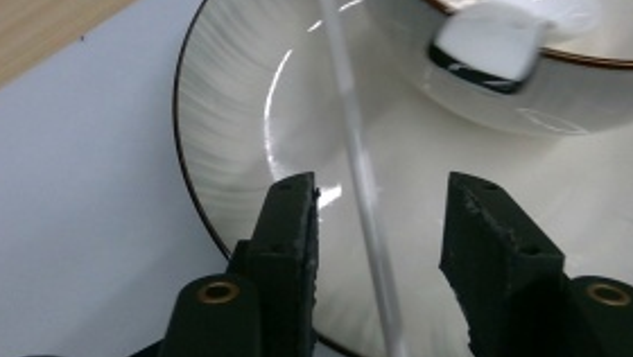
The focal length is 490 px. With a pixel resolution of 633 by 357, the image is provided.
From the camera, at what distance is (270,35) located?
0.599ft

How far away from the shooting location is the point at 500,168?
16.8 centimetres

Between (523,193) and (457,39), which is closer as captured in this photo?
(457,39)

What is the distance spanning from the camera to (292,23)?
0.19 m

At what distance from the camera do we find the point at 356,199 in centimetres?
16.5

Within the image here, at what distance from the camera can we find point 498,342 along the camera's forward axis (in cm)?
7.6

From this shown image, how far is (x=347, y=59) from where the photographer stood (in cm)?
18.7

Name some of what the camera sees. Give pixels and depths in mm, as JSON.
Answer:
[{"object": "white chopstick", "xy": [351, 152], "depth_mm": 172}, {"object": "saucer", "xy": [233, 102], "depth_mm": 168}]

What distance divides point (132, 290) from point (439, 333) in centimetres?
9.7

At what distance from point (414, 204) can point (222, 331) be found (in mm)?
111

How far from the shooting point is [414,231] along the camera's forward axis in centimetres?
15.9

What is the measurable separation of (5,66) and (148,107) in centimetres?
7.8

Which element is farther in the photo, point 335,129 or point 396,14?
point 335,129

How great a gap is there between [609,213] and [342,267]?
0.296ft

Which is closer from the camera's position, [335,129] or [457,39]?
[457,39]

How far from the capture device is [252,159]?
0.17 meters

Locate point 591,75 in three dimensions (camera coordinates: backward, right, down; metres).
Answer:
(-0.105, 0.060, -0.023)

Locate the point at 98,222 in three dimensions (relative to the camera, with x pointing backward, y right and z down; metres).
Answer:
(-0.169, -0.073, 0.015)
